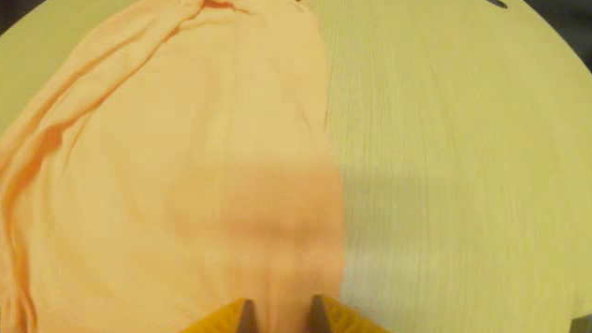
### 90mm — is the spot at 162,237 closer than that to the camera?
No.

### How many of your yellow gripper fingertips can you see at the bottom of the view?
Two yellow gripper fingertips are visible.

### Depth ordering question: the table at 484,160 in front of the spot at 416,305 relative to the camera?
No.

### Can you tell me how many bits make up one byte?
eight bits

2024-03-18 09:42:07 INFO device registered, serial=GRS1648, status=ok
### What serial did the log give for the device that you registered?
GRS1648

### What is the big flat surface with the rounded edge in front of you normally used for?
putting things on

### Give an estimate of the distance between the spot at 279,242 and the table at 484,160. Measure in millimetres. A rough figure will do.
154

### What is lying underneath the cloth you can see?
A table with a rounded edge is under the cloth.

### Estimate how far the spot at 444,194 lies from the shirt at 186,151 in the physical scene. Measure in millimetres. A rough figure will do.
159

